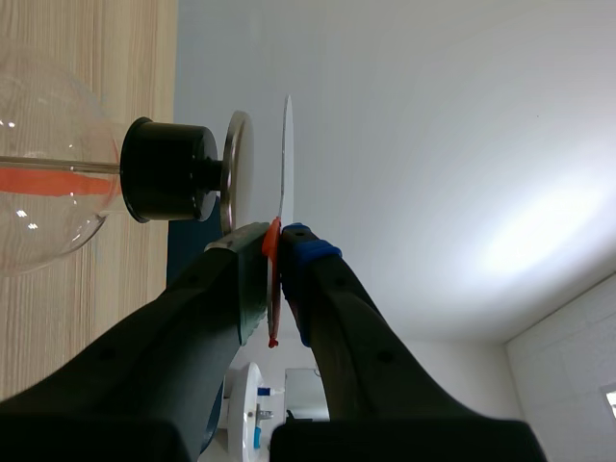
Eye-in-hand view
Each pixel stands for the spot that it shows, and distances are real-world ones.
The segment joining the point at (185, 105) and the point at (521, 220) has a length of 130.1 centimetres.
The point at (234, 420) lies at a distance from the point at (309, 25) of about 200.8 centimetres.
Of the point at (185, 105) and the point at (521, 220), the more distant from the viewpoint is the point at (521, 220).
